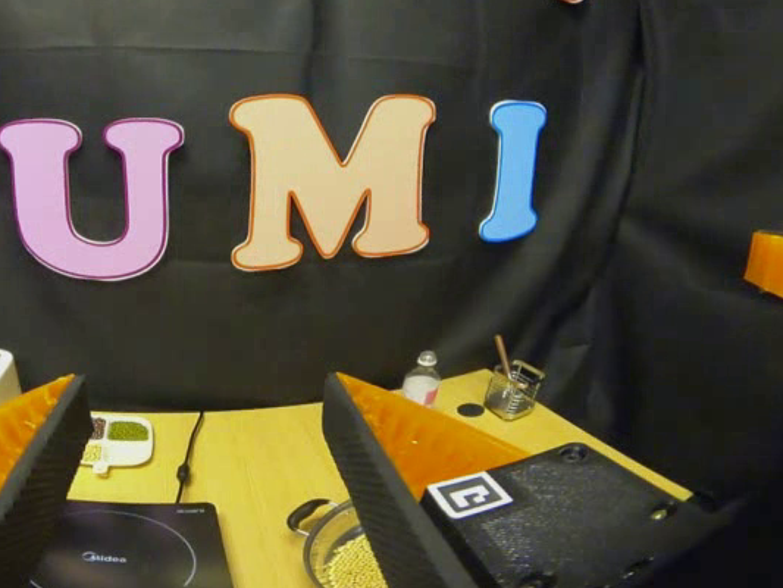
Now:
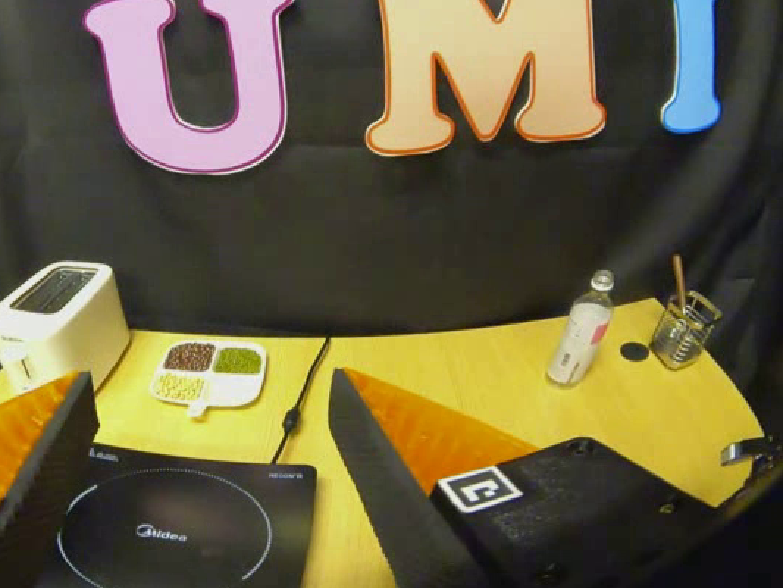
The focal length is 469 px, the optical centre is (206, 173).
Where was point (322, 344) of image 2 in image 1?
[197, 417]
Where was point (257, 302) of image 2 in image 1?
[137, 384]
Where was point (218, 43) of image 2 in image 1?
[115, 172]
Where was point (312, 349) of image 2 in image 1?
[189, 421]
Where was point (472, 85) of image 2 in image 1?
[318, 216]
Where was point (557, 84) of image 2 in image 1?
[388, 213]
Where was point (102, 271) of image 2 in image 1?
[3, 356]
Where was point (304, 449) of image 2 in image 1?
[199, 493]
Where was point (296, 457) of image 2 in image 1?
[195, 499]
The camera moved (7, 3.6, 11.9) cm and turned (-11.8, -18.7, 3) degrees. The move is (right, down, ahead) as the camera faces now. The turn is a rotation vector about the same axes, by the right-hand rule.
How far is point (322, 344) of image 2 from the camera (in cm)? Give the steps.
Match in image 1: (197, 417)
Lens distortion: too large to triangulate
Depth ≈ 61.0 cm
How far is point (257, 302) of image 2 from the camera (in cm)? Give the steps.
Match in image 1: (137, 384)
Lens distortion: too large to triangulate
Depth ≈ 63.1 cm
